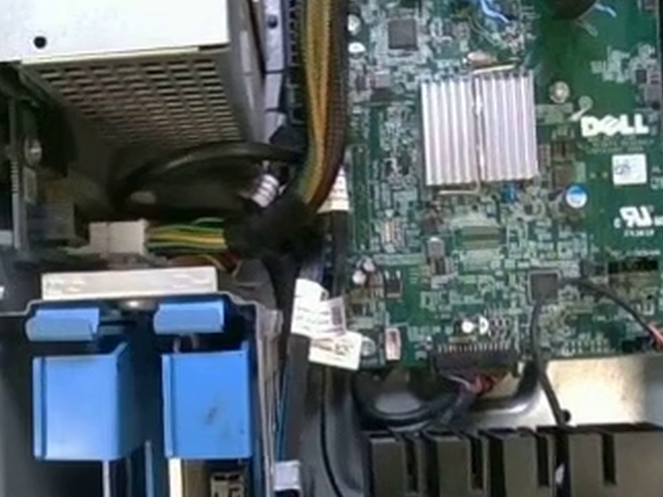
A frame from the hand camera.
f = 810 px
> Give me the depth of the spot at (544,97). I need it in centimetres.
34.8 centimetres
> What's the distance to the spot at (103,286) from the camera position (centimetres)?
19.8 centimetres
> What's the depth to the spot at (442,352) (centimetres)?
33.3 centimetres
